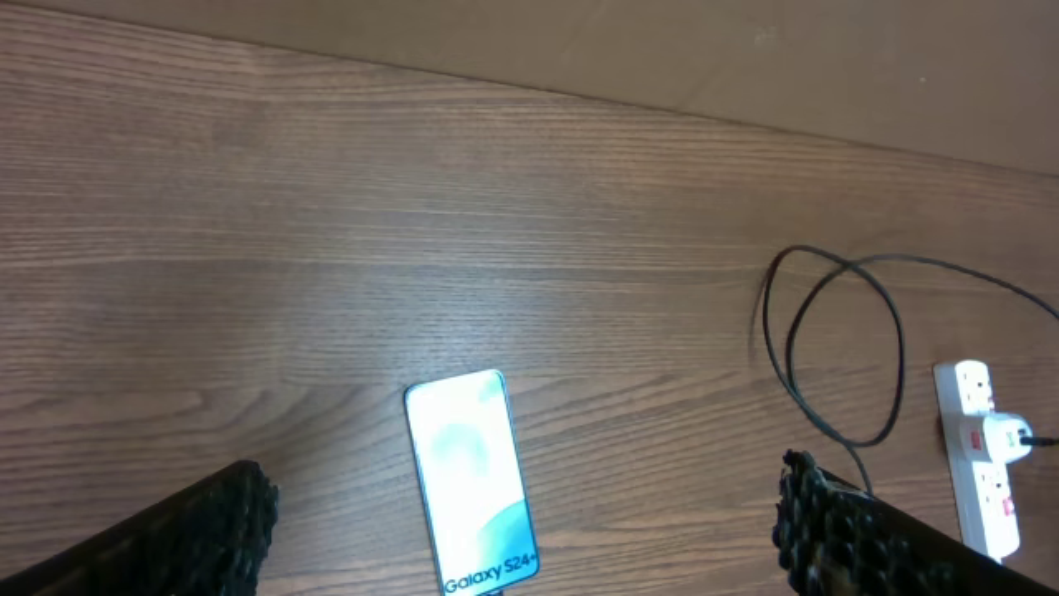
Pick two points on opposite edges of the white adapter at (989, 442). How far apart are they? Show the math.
Real size ≈ 20.6 cm
Opposite edges: (975, 361), (1009, 554)
Size in pixels = √((1009 − 975)² + (554 − 361)²) = 196 px
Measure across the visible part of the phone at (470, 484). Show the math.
Real size ≈ 7.3 cm
Opposite edges: (422, 494), (519, 475)
Size in pixels = √((519 − 422)² + (494 − 475)²) = 99 px
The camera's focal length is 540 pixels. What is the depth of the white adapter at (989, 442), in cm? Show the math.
Distance from the camera = focal length × real size ÷ size in pixels = 540 × 20.6 ÷ 196 = 56.8 cm
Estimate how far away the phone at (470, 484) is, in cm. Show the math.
Distance from the camera = focal length × real size ÷ size in pixels = 540 × 7.3 ÷ 99 = 39.8 cm
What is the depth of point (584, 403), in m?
0.450
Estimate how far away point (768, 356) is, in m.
0.530
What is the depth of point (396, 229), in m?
0.416
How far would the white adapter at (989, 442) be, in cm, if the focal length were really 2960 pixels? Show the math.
Distance from the camera = focal length × real size ÷ size in pixels = 2960 × 20.6 ÷ 196 = 311.1 cm
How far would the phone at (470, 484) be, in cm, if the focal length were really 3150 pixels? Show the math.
Distance from the camera = focal length × real size ÷ size in pixels = 3150 × 7.3 ÷ 99 = 232.3 cm
